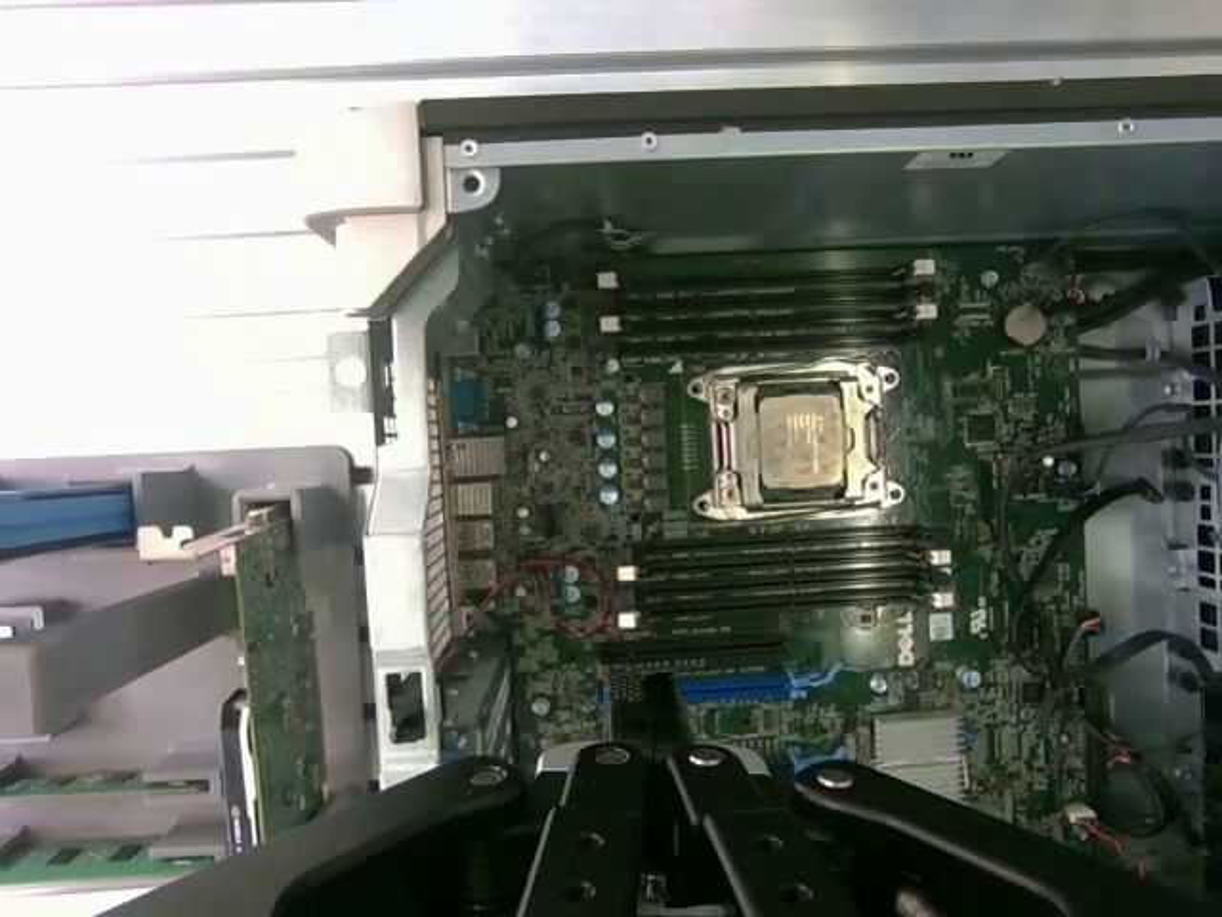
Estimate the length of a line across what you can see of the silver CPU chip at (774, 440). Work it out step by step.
Real size ≈ 8.2 cm
Edge pixels: (713, 443), (883, 436)
Apparent size = √((883 − 713)² + (443 − 436)²) = 170 px
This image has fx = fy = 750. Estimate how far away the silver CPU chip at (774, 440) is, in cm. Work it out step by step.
Depth = focal length × real size ÷ apparent size = 750 × 8.2 ÷ 170 = 36.2 cm
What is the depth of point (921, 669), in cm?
36.7
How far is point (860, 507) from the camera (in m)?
0.361
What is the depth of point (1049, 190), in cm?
27.4
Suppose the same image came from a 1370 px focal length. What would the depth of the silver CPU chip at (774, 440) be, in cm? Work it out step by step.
Depth = focal length × real size ÷ apparent size = 1370 × 8.2 ÷ 170 = 66.1 cm
